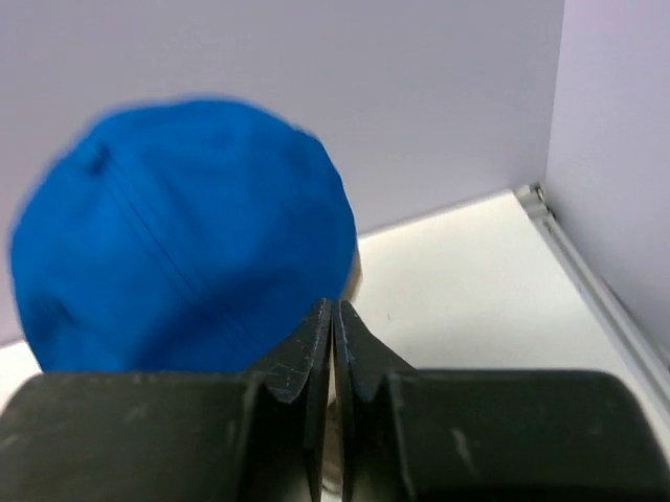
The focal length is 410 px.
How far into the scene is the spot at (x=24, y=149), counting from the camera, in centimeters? 54.5 centimetres
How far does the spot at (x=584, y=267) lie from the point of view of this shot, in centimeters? 58.2 centimetres
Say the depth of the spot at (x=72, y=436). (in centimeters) 3.1 centimetres
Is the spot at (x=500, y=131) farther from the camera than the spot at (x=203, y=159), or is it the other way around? the spot at (x=500, y=131)
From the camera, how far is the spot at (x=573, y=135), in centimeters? 56.0 centimetres
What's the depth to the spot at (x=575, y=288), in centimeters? 55.9 centimetres
